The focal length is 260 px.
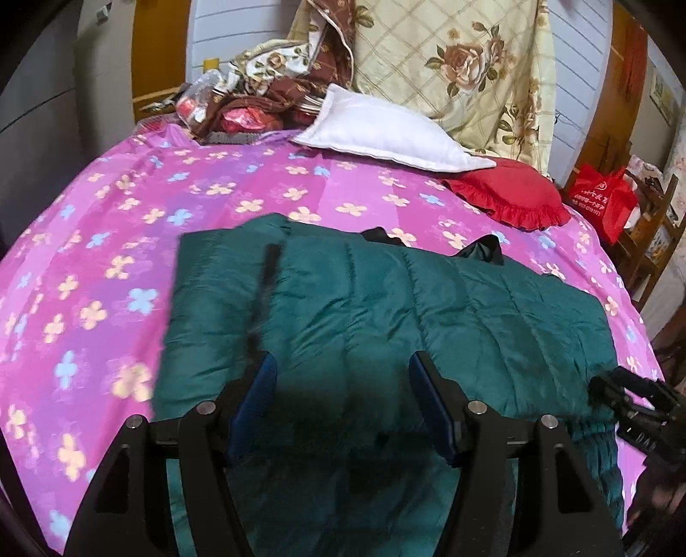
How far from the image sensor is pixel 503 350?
0.141 m

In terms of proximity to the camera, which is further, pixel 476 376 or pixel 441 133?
pixel 441 133

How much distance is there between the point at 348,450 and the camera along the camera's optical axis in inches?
5.10

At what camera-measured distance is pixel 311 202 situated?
36.5cm

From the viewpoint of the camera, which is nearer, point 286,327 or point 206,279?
point 286,327

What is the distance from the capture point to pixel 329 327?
0.141 meters

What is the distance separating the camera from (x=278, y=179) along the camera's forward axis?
16.00 inches

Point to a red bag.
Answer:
(605, 202)

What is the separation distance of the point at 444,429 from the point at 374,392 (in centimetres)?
5.8

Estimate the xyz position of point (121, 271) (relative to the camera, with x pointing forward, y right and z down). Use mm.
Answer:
(232, -265, -19)

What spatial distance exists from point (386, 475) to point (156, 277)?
282 mm

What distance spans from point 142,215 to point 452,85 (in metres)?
0.871

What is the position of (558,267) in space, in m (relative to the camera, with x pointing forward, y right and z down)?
(0.375, 0.406, -0.038)

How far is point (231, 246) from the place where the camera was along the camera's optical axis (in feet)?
0.645

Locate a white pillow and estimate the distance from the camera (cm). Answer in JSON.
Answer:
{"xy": [382, 129], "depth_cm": 49.0}

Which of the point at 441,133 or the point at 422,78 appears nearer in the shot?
the point at 441,133

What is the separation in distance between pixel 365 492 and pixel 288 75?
2.970ft

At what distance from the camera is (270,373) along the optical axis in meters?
0.105

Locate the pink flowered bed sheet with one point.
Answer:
(107, 223)

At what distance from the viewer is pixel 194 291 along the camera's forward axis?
0.541 feet

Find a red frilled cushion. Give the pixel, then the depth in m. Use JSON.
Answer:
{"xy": [510, 195], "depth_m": 0.436}

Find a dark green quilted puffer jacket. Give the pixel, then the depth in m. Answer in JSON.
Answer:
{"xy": [386, 300], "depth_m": 0.163}

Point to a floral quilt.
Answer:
(463, 64)
